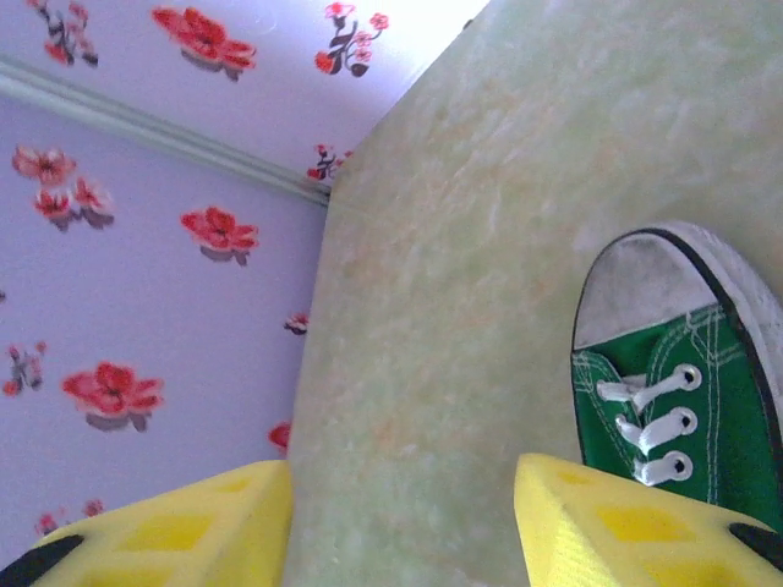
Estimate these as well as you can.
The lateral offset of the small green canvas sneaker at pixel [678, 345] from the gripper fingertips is 107 millimeters right.
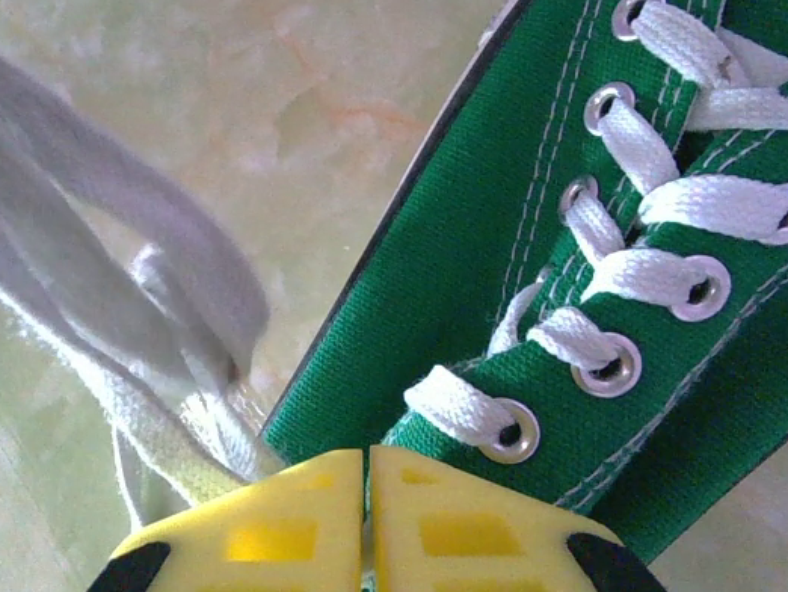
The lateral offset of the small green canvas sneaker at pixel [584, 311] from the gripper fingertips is 31 millimeters right.
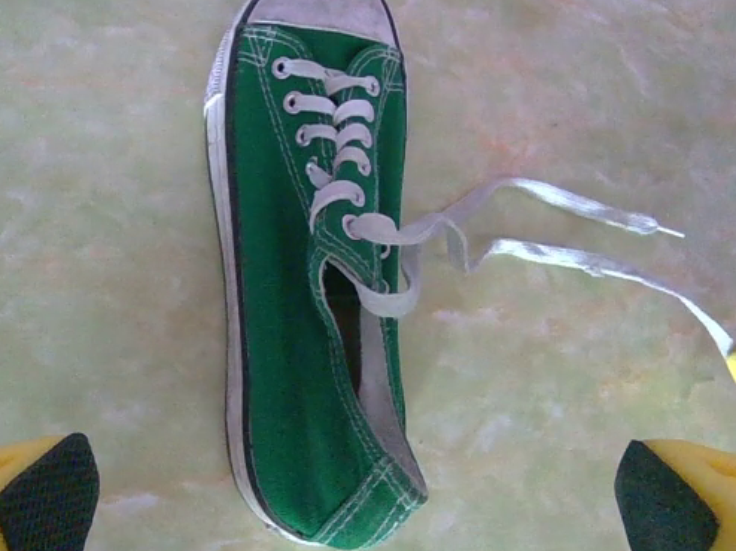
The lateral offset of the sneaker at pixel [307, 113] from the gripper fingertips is 23 millimeters left.
